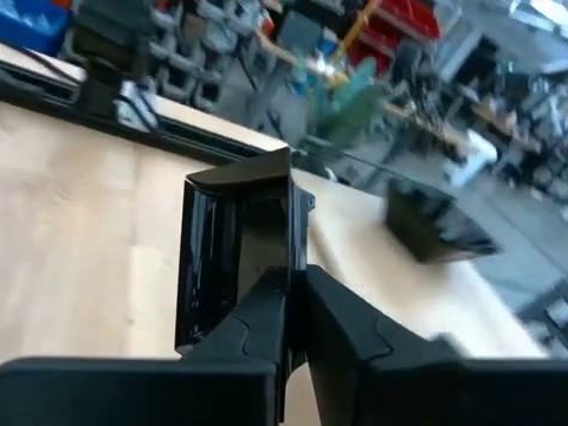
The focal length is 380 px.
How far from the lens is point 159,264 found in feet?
1.253

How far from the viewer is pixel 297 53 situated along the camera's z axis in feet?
7.133

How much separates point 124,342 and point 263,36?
2065 mm

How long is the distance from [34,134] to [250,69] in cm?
269.3

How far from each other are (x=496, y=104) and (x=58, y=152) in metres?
5.371

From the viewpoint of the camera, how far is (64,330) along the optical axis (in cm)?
28.1

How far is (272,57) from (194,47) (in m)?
0.740

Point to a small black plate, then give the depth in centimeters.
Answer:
(232, 255), 12.5 centimeters

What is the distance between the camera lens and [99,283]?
12.94 inches

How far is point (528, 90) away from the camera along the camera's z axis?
4.728 meters

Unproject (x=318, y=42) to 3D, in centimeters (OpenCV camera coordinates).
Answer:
(19.3, -96.6, 218.2)

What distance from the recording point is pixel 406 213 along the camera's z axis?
34.1 cm

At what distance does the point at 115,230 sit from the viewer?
386 millimetres

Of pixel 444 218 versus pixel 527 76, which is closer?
pixel 444 218

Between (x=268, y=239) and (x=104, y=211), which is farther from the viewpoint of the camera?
(x=104, y=211)

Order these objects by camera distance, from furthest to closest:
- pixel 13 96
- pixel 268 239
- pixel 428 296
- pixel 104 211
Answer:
pixel 13 96
pixel 104 211
pixel 428 296
pixel 268 239

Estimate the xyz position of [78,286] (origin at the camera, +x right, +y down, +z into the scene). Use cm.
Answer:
(-17.8, 6.4, 31.5)

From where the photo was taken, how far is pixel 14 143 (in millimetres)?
403
